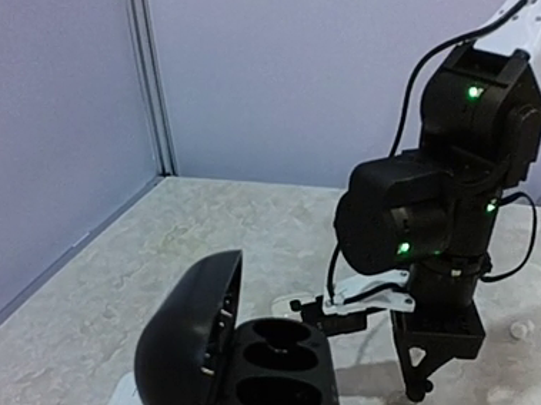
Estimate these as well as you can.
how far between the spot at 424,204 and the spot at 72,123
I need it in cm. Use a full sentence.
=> Measured in 3D, the distance from the spot at 424,204 to the spot at 72,123 is 61.6 cm.
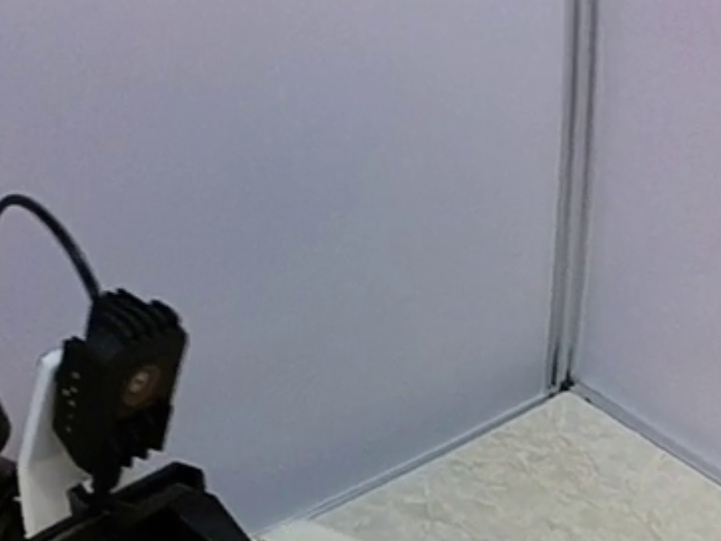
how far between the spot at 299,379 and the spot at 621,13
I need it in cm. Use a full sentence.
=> Measured in 3D, the distance from the spot at 299,379 to the spot at 621,13 is 54.4 cm.
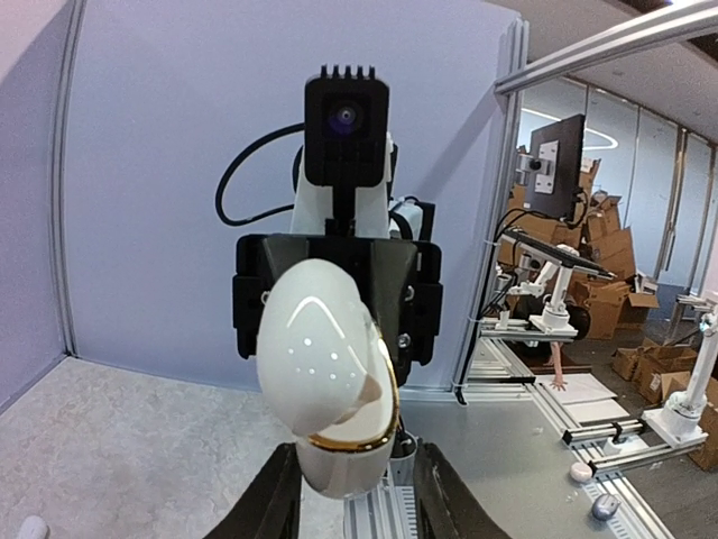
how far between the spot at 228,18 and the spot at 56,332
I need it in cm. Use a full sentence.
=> Measured in 3D, the distance from the spot at 228,18 to the spot at 56,332 is 86.9 cm.
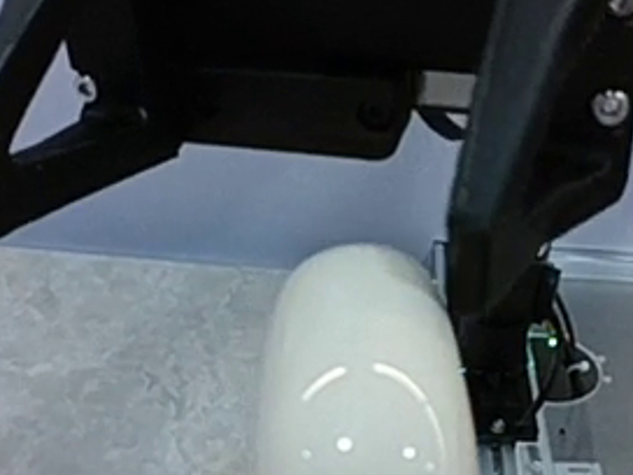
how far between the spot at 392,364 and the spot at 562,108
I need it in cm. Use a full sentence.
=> Measured in 3D, the distance from the spot at 392,364 to the spot at 562,108 is 7.8 cm.
